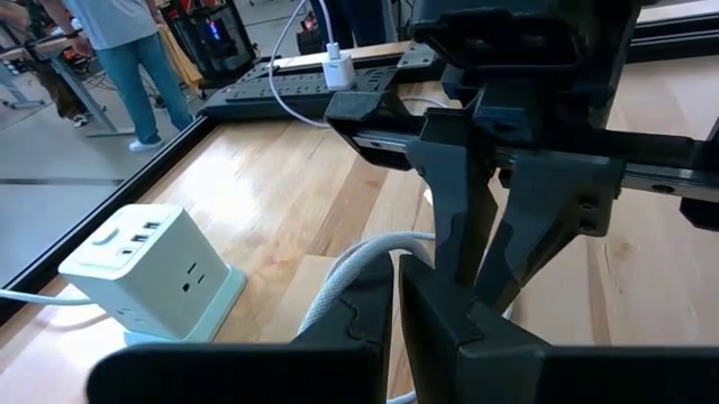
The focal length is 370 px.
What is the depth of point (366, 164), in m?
0.396
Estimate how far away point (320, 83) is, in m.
0.502
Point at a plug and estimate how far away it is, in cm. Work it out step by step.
Location: (338, 67)
Edge pixels: (322, 69), (352, 63)
Size in the image = √((352 - 322)² + (69 - 63)²) = 31 px
True size ≈ 3.8 cm
Distance = focal length × true size / size in the image = 370 × 3.8 / 31 = 45.4 cm
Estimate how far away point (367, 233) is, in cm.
31.5
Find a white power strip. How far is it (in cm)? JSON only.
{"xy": [148, 268], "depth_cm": 22.9}
